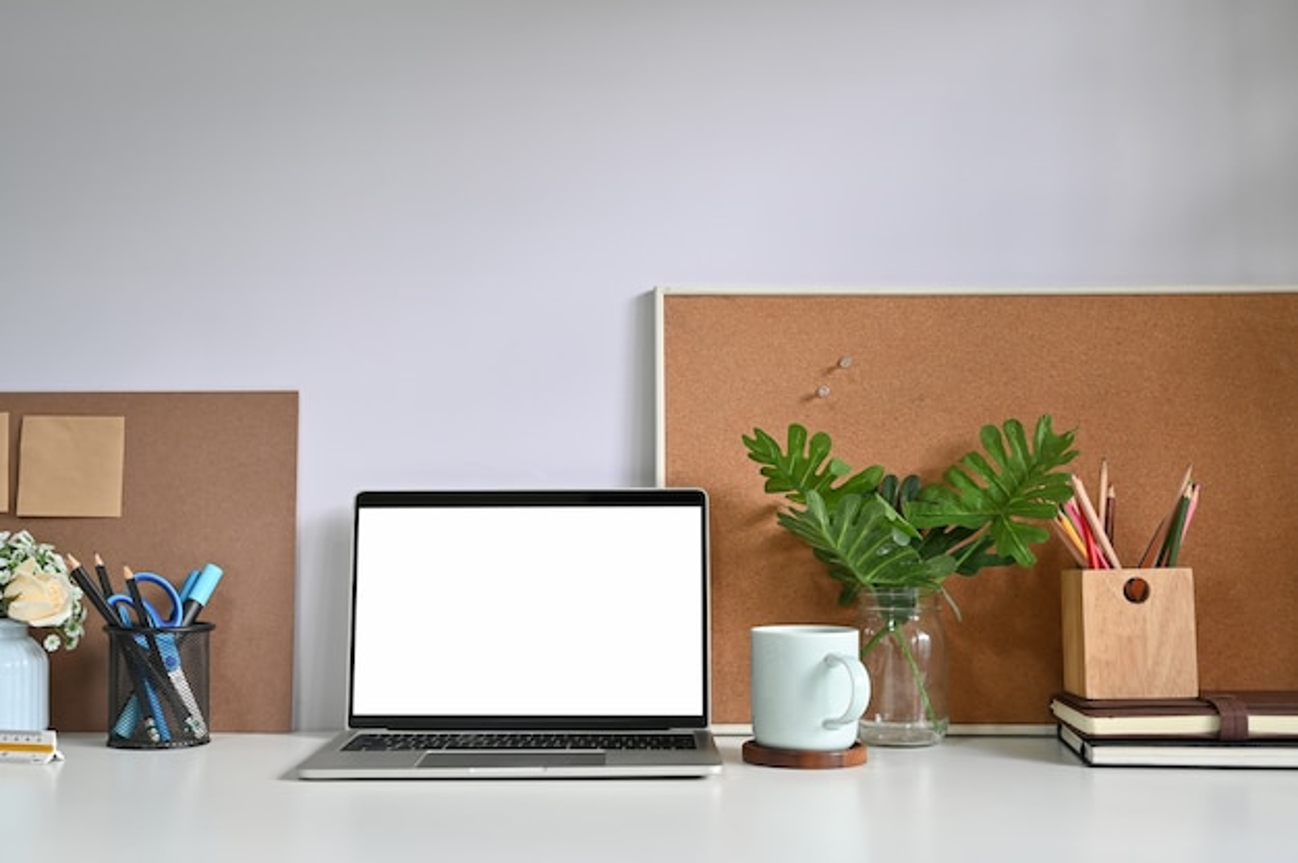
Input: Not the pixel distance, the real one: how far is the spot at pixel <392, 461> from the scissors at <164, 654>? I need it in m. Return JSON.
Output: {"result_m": 0.26}
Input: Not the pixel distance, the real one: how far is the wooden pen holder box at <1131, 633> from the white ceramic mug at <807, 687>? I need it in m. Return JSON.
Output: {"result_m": 0.28}
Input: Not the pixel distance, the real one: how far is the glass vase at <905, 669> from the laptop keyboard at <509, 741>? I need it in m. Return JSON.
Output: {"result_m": 0.33}
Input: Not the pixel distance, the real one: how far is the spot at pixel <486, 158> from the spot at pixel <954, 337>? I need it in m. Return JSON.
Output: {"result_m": 0.44}
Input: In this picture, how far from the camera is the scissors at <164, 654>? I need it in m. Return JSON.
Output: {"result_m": 1.61}
